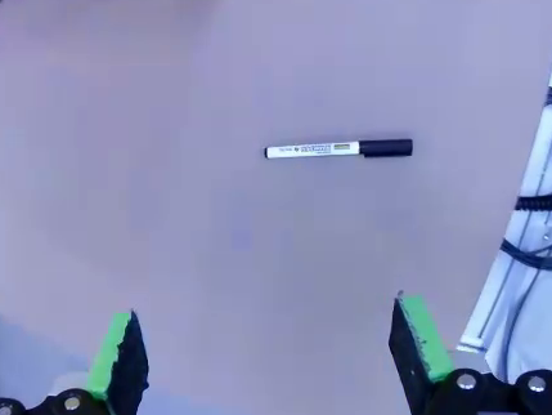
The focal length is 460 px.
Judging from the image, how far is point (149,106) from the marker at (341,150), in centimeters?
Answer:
19.2
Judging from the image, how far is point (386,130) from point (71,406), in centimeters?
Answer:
37.9
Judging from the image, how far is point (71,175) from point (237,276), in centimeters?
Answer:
20.6
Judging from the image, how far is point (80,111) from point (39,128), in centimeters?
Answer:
5.6
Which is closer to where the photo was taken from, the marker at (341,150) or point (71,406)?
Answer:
point (71,406)
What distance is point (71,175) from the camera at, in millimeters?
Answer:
461
